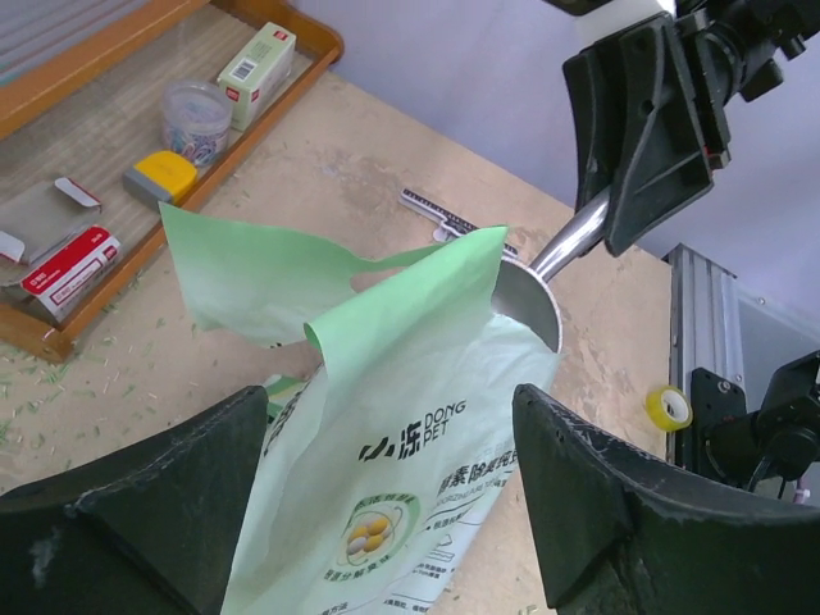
where is the yellow tape roll relative to the camera? answer as x, y, z in inches, using x right, y down, z forward. (11.0, 4.0, 21.7)
